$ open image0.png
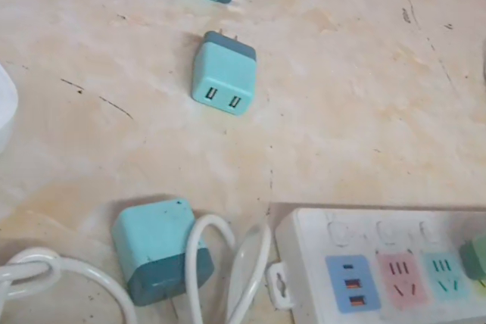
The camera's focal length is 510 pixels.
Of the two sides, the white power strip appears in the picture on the right.
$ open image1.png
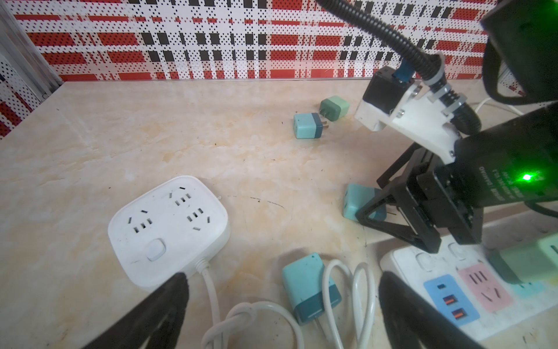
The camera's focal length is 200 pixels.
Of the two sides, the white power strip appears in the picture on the left.
